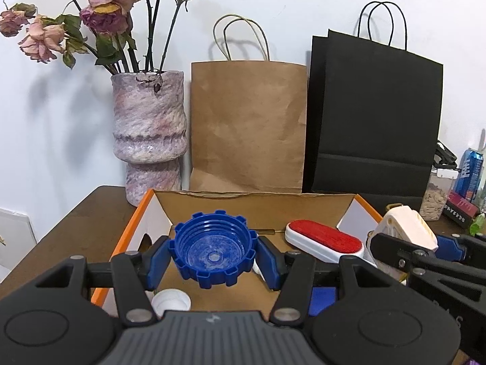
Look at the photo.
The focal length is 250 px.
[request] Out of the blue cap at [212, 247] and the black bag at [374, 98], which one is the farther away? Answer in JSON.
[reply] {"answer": "black bag"}
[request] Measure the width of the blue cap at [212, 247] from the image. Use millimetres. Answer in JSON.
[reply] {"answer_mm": 48}
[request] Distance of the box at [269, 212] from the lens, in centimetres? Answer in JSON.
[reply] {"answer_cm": 37.9}
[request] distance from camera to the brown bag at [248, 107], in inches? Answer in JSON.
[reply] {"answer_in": 16.1}
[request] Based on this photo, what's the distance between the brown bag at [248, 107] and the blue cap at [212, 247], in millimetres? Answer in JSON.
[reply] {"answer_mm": 311}
